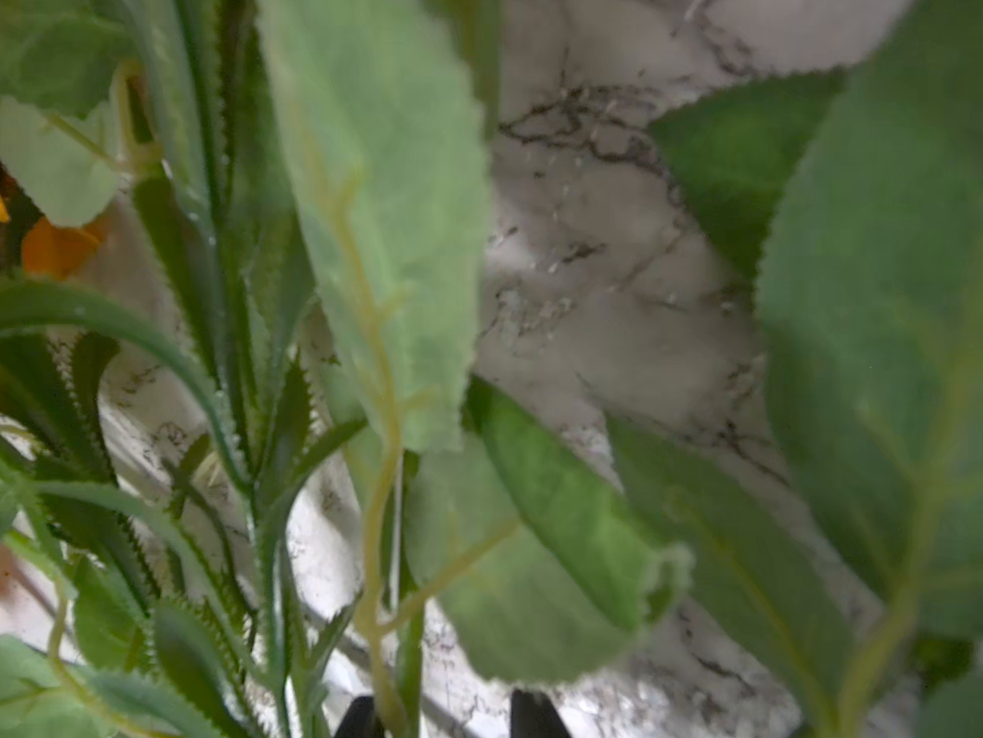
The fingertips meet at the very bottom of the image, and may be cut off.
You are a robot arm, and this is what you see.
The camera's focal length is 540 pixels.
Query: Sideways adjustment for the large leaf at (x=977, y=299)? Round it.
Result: 2 in right
